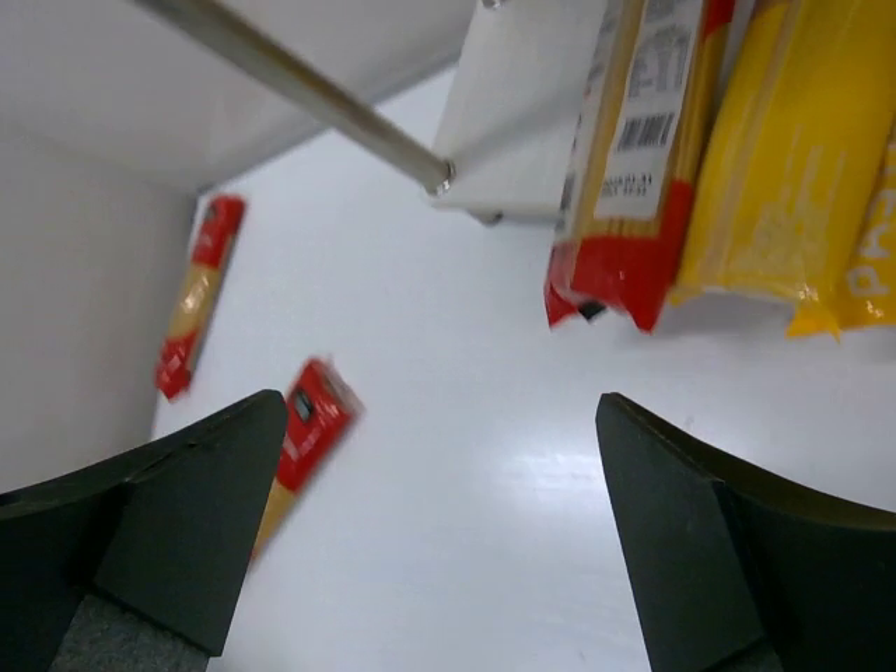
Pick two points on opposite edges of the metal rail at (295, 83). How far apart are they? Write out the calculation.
True span ≈ 2.3 cm
Edges: (287, 98), (308, 65)
Span in pixels = sqrt((308 - 287)^2 + (98 - 65)^2) = 39 px
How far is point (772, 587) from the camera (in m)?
0.07
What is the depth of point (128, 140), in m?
0.76
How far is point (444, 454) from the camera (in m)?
0.45
